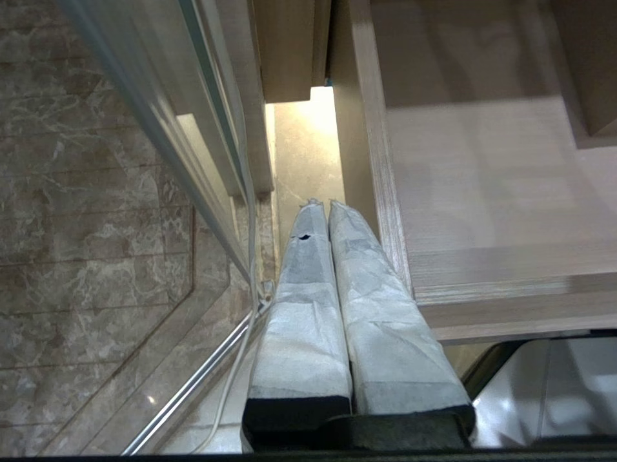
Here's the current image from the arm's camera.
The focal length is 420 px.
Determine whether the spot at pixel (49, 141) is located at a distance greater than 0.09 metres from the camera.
Yes
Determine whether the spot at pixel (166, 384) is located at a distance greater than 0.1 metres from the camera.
Yes
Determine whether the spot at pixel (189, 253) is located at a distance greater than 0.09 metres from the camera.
Yes
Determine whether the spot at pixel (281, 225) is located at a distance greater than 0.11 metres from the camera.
Yes
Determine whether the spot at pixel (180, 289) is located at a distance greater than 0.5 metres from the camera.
No
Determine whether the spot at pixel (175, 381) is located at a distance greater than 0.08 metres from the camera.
Yes
